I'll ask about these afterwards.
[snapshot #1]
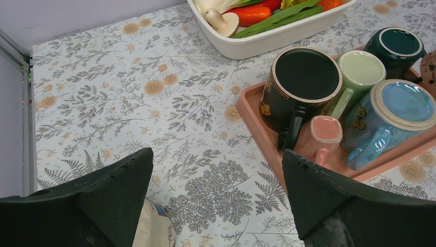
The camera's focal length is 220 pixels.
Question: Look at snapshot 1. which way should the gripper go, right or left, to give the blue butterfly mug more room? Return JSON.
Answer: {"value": "left"}

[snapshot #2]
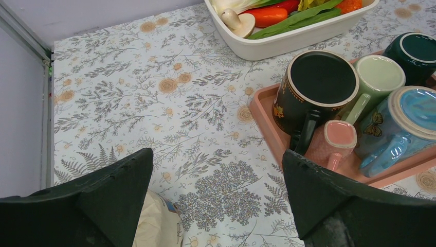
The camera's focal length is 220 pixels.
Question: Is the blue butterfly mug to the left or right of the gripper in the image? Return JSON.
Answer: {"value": "right"}

